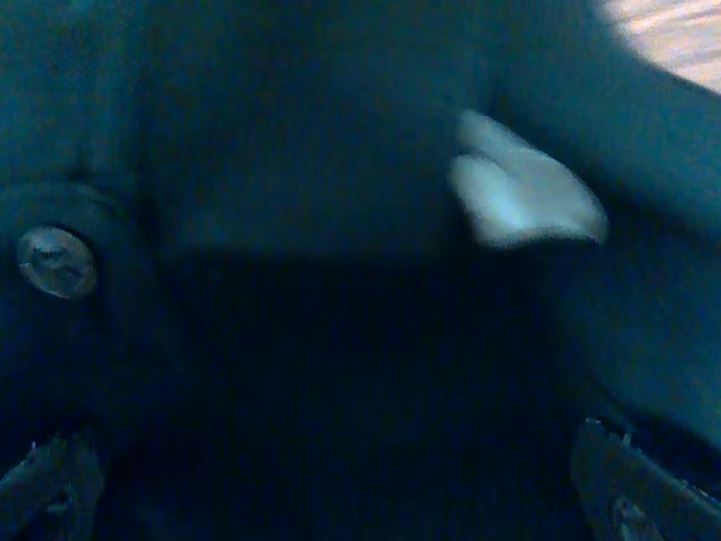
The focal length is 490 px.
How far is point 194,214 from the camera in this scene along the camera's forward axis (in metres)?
0.117

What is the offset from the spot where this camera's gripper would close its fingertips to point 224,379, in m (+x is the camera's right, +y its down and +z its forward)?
(-0.028, -0.008, 0.020)

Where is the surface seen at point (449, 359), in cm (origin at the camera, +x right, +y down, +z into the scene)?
(2.2, 2.2, 12.1)

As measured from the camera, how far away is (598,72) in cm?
12.6

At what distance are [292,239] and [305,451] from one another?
0.166ft

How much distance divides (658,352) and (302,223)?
0.287 feet

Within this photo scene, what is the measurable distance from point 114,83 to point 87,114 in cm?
1.0

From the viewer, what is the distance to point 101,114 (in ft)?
0.387

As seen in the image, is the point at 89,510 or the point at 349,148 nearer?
the point at 89,510

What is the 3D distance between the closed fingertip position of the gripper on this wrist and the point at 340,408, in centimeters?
2.2

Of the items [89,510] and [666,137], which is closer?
[89,510]

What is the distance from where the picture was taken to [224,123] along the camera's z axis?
0.119m

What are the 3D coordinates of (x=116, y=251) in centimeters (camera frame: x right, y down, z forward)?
(-5.8, -0.4, 11.4)

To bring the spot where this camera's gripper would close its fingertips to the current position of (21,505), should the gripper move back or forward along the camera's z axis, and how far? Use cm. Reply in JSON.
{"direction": "back", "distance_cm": 2.7}

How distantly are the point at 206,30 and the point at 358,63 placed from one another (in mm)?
39

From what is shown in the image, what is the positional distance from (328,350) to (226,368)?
0.025 m

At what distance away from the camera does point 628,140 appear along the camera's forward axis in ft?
0.394

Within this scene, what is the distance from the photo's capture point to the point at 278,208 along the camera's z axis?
118mm

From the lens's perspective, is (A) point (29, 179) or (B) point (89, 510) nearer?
(B) point (89, 510)

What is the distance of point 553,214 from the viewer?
12.4 cm

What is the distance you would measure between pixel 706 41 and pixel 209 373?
0.159 m

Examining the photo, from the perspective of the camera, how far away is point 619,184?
0.120 meters

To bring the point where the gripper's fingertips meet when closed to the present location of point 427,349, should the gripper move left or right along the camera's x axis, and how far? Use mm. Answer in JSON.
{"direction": "right", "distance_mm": 21}

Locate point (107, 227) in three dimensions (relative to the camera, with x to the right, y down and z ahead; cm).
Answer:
(-6.1, -1.0, 11.4)

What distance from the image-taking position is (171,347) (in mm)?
114
